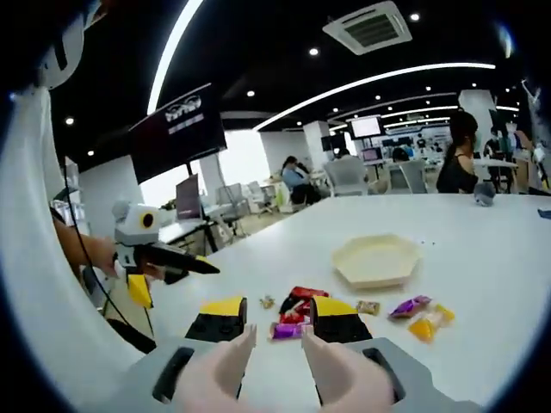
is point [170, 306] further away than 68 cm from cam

no

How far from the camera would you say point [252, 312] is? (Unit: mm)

about 328 mm

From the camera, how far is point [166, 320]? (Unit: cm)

about 31.8 cm

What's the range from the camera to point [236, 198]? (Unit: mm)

about 3006 mm

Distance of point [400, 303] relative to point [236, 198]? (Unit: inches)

about 116.1 in

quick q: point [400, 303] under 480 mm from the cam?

yes

